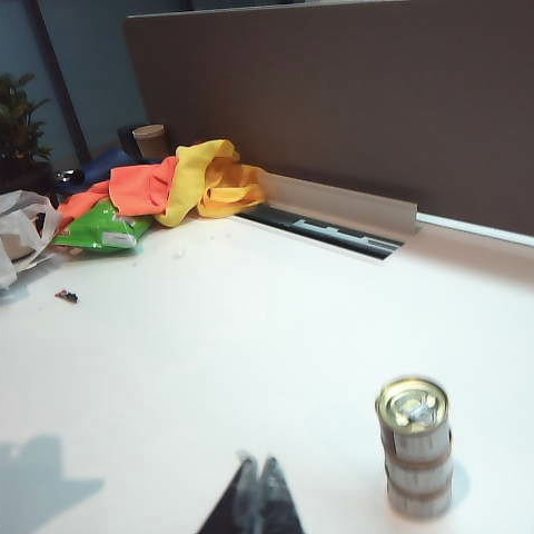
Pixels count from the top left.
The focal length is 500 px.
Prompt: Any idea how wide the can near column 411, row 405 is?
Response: 0.048 meters

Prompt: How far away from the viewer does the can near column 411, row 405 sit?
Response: 0.377 meters

